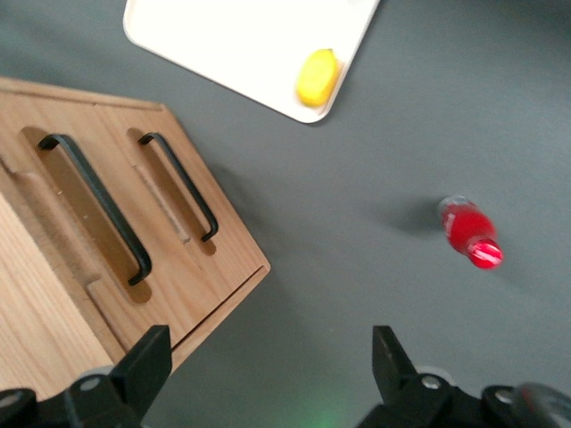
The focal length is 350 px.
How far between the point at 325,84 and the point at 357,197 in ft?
0.585

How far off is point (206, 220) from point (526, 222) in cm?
46.1

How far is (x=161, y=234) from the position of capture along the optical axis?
425 mm

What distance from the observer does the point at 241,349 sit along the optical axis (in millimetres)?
678

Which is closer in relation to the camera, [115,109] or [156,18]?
[115,109]

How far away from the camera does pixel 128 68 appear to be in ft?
1.969

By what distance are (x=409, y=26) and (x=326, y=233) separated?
0.324 m

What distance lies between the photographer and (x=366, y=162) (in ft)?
1.730

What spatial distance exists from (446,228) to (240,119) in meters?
0.356

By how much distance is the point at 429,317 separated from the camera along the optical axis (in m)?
0.554

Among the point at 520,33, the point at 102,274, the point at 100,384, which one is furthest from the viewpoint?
the point at 520,33

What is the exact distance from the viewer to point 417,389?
9.3 cm

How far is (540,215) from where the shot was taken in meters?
0.475

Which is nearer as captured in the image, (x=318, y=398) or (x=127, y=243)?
(x=127, y=243)

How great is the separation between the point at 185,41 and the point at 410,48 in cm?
35.2

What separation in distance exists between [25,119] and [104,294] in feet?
0.655

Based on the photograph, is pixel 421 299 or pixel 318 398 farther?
pixel 318 398

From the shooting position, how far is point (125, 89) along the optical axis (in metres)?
0.613

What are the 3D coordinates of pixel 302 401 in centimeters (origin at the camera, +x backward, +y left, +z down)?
(-66.5, -2.6, 36.5)

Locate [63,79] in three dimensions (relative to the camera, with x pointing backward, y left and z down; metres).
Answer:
(-0.645, 0.428, -0.255)

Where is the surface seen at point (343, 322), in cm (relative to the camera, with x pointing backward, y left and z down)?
(-60.0, -9.3, 18.9)

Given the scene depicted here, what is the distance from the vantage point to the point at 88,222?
1.119ft

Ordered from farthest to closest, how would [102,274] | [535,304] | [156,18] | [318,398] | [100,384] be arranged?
[318,398] → [156,18] → [535,304] → [102,274] → [100,384]
